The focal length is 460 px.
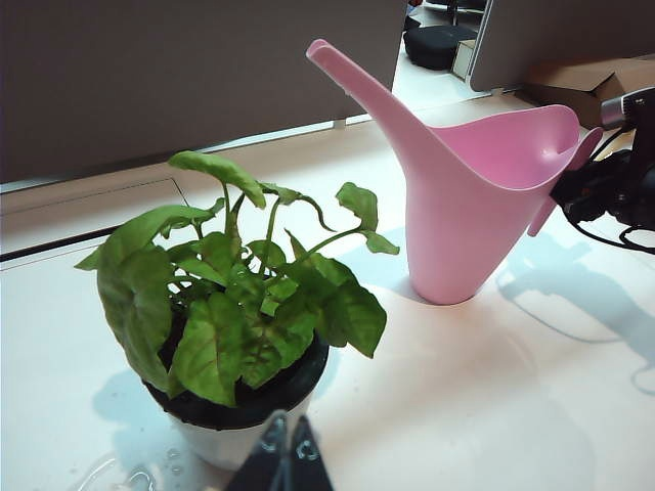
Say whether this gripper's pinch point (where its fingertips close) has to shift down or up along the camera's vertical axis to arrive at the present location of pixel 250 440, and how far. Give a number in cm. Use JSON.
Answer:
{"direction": "down", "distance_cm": 9.3}

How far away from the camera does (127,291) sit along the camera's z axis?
20.4 cm

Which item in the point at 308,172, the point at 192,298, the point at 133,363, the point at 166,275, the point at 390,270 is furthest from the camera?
the point at 308,172

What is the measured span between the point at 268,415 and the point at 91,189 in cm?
49.3

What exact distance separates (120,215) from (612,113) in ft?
1.873

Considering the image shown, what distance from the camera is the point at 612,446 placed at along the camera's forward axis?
0.440 meters

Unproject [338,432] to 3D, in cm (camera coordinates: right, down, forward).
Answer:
(0.2, 16.9, 42.4)

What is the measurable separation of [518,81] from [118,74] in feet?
2.621

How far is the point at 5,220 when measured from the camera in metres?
0.584

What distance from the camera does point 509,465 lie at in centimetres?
41.7

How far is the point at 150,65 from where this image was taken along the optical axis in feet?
1.981

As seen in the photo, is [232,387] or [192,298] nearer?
[232,387]

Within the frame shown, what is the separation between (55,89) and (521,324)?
62.2 centimetres

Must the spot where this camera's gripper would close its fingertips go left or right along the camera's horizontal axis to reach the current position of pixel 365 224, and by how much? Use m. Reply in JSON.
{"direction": "right", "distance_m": 0.029}

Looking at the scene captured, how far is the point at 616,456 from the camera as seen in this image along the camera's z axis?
0.433 metres

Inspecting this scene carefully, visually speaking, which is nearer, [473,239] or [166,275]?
[166,275]

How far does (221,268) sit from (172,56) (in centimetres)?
45.3

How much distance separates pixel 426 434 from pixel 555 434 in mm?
126

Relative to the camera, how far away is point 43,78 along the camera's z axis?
55.0cm

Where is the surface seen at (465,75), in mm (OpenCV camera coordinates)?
(286, -381, 1035)

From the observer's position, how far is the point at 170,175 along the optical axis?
2.262ft

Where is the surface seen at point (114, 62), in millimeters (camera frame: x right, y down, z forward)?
(-275, -228, 579)

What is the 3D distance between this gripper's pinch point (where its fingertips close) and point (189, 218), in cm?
15.0

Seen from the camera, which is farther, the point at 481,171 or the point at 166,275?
the point at 481,171

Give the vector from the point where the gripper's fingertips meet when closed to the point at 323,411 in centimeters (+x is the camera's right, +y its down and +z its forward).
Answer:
(-0.2, 11.7, 34.2)

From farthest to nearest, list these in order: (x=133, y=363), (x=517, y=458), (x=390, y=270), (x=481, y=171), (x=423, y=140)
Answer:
(x=390, y=270)
(x=481, y=171)
(x=517, y=458)
(x=423, y=140)
(x=133, y=363)

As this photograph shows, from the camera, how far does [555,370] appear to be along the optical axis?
498 mm
